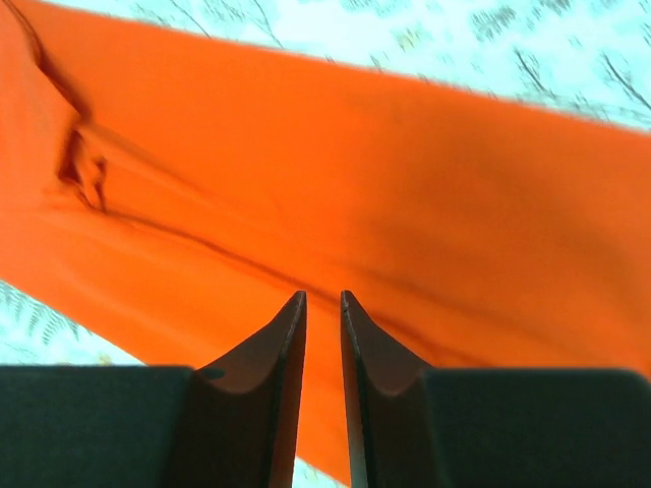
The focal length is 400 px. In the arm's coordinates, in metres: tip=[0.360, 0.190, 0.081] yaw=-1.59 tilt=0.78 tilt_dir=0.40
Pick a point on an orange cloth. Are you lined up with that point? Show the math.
Orange cloth: pixel (190, 178)
Where the gripper would land if it went straight down: (371, 264)
Gap right in the picture ~ -0.112 m
Gap up in the picture ~ 0.045 m
Picture right, in the arm's axes = (cos(yaw), sin(yaw)) = (cos(-1.59), sin(-1.59)) = (-0.019, -1.000)
Picture up, in the arm's axes = (-sin(yaw), cos(yaw)) = (1.000, -0.019)
Move = gap right * picture right + gap up * picture up = -0.112 * (-0.019, -1.000) + 0.045 * (1.000, -0.019) = (0.047, 0.111) m
Target = tip + move = (0.360, 0.190) + (0.047, 0.111) = (0.407, 0.301) m
Length of the move = sqrt(0.047**2 + 0.111**2) = 0.121 m
Lined up (within 0.02 m)? 0.121 >= 0.02, so no
